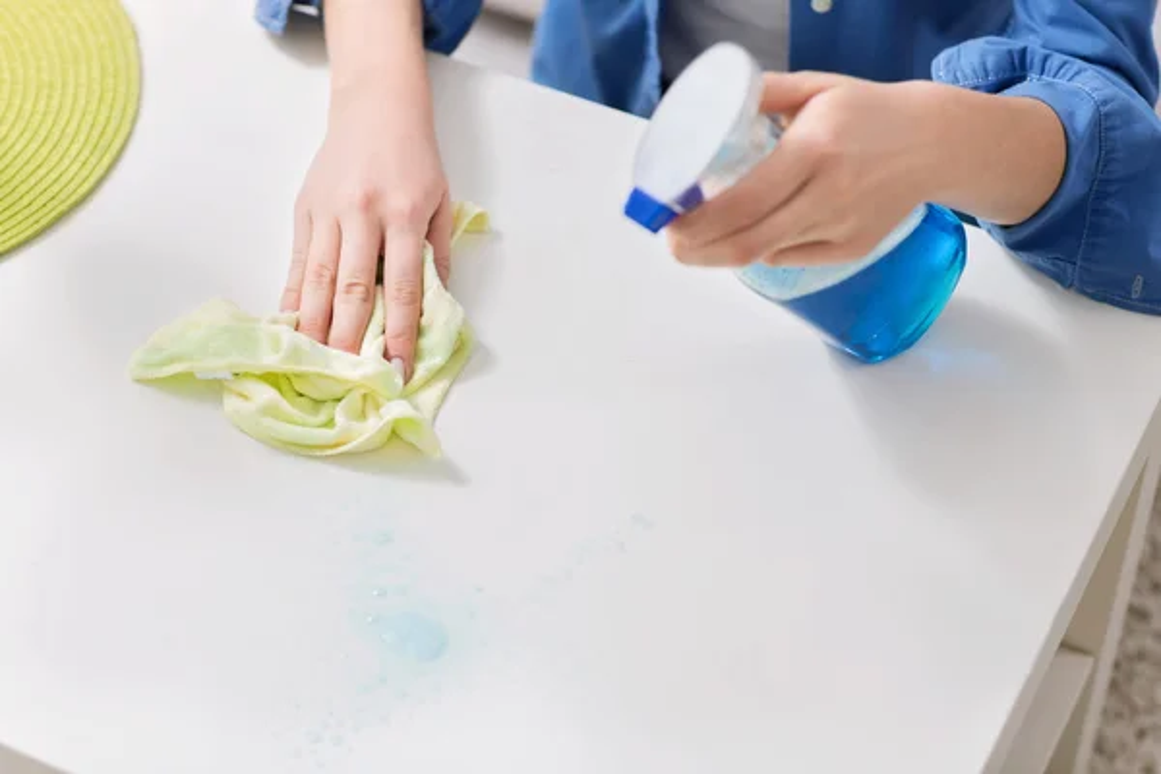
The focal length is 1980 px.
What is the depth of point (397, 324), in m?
1.298
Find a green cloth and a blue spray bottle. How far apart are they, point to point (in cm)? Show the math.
Green cloth: pixel (316, 372), depth ≈ 126.1 cm
Blue spray bottle: pixel (819, 295), depth ≈ 121.2 cm
Difference in the image plane ≈ 31.9 cm
Depth difference = 126.1 - 121.2 = 4.9 cm
Straight-line distance = √(difference in the image plane² + depth difference²) = √(31.9² + 4.9²) = 32.3 cm
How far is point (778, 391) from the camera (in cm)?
127.5
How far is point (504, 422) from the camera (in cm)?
126.3
